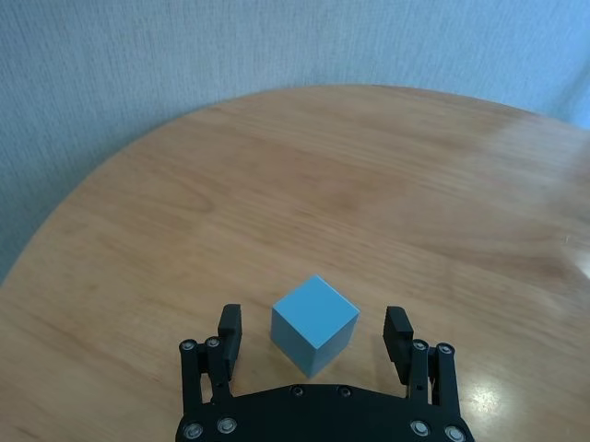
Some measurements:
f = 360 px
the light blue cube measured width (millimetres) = 40
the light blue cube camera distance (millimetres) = 168
